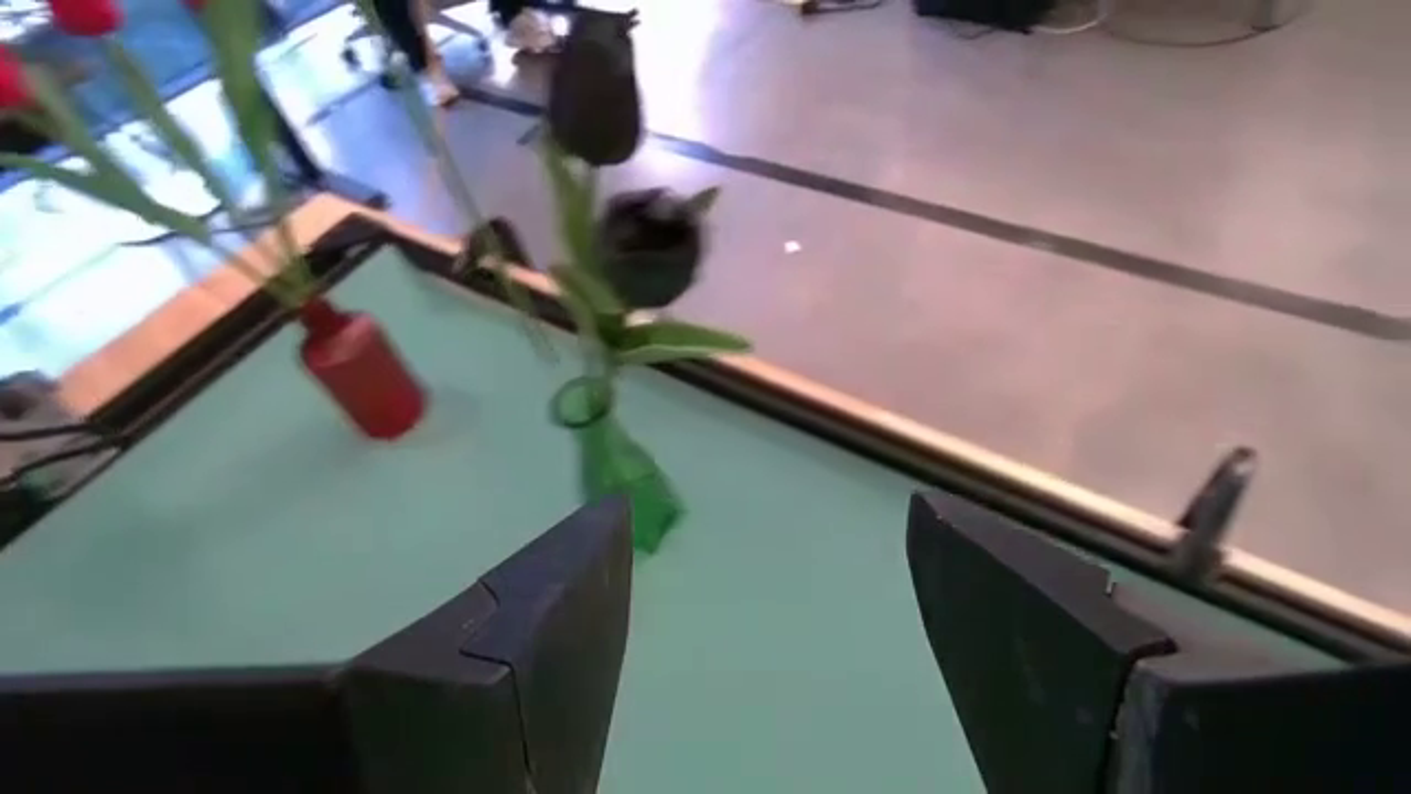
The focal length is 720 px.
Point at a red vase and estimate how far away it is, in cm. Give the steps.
Pixel: (349, 356)
Edges: (305, 304), (412, 428)
Span in pixels = sqrt((412 - 305)^2 + (428 - 304)^2) = 164 px
Real span: about 12.1 cm
Distance from the camera = focal length * real span / span in pixels = 720 * 12.1 / 164 = 53.1 cm
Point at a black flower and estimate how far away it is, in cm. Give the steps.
Pixel: (596, 100)
Edges: (550, 87), (636, 87)
Span in pixels = 636 - 550 = 86 px
Real span: about 2.7 cm
Distance from the camera = focal length * real span / span in pixels = 720 * 2.7 / 86 = 22.6 cm
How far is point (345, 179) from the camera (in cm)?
245.4
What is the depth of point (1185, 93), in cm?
214.5
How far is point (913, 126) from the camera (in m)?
2.23
